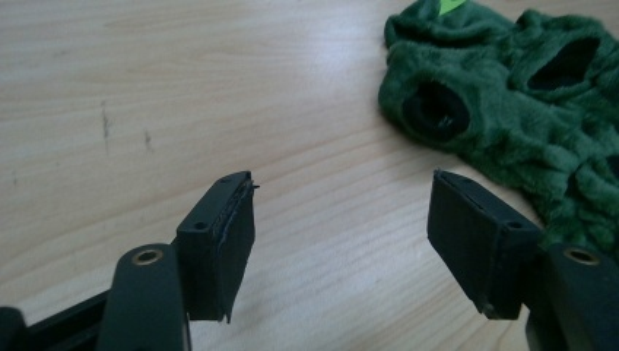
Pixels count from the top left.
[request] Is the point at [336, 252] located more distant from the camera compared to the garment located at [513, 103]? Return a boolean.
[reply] False
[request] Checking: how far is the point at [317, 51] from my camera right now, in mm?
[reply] 241 mm
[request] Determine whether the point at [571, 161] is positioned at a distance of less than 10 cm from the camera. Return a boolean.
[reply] False
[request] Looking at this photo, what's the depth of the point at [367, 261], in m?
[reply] 0.156 m
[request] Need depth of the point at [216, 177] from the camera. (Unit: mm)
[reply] 173 mm
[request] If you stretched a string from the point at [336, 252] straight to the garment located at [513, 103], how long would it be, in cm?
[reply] 13.9 cm
